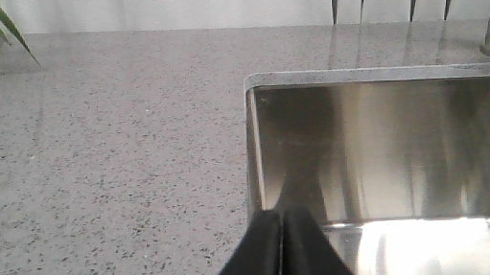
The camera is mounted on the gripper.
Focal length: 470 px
[INFO] L/R of the green leaf located at (12, 25) w.r.t. gripper: left
[INFO] the green leaf located at (12, 25) camera range: 17.9 inches
